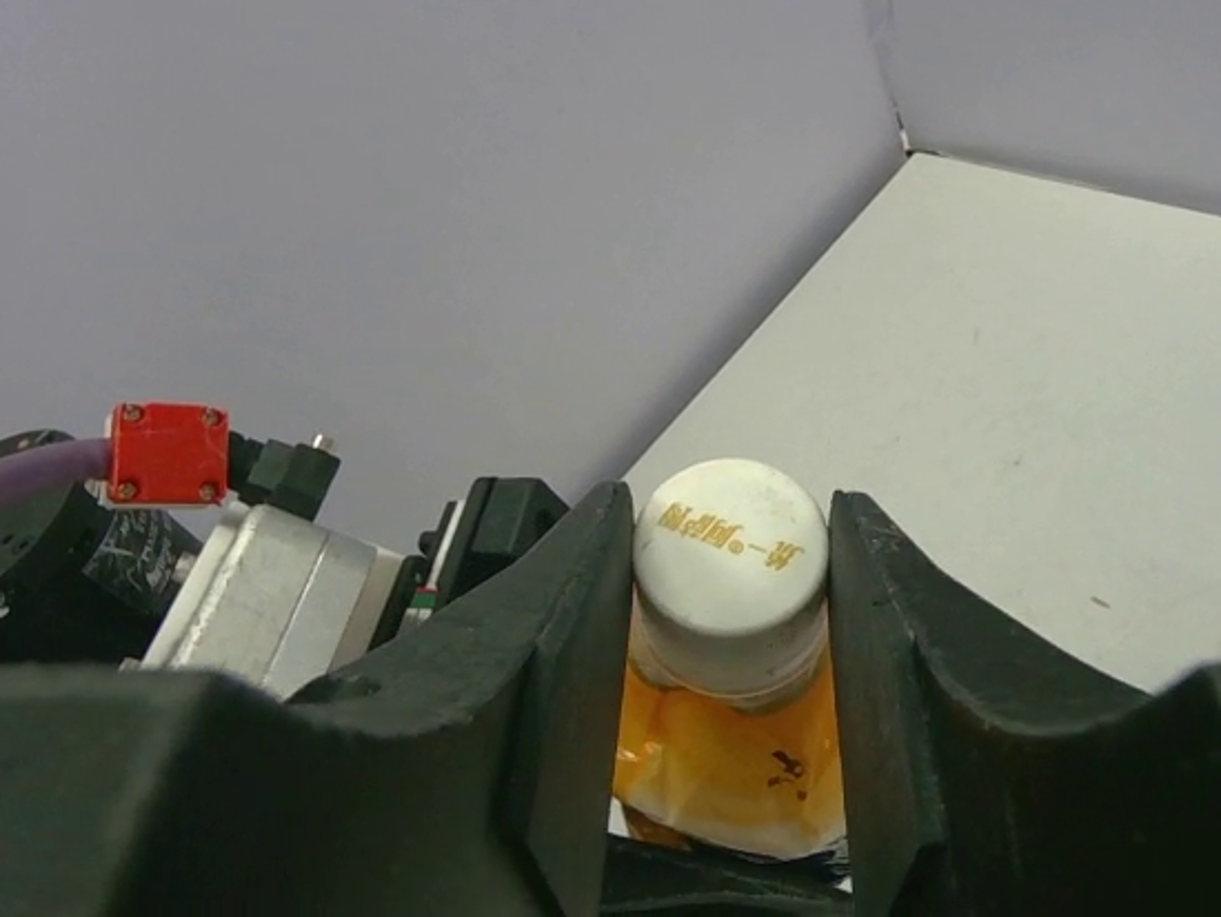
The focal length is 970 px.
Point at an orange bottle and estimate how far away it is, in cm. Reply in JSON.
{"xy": [724, 778], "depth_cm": 16.0}
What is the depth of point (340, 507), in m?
0.65
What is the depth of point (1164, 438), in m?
0.67
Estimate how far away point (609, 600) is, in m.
0.12
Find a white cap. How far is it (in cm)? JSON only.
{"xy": [731, 527], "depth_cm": 14.0}
